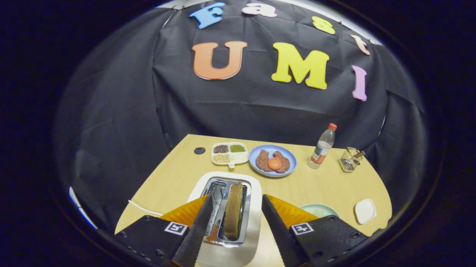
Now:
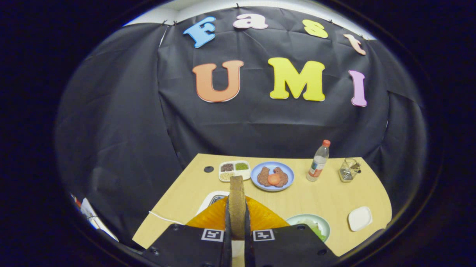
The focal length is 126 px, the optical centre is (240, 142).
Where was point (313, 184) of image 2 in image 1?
[316, 171]
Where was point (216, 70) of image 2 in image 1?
[217, 49]
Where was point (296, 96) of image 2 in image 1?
[298, 80]
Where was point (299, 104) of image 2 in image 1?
[301, 90]
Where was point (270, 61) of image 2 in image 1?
[275, 44]
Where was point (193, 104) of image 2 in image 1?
[188, 81]
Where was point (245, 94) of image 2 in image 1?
[245, 74]
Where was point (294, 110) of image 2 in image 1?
[295, 95]
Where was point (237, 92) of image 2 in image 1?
[237, 71]
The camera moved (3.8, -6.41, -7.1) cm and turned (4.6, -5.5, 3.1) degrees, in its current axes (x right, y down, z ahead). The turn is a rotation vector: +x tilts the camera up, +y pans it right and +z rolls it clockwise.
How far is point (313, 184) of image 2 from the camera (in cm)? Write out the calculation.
Match in image 1: (316, 171)
Lens distortion: too large to triangulate
Depth ≈ 49.7 cm
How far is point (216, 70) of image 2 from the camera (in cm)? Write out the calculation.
Match in image 1: (217, 49)
Lens distortion: too large to triangulate
Depth ≈ 64.7 cm
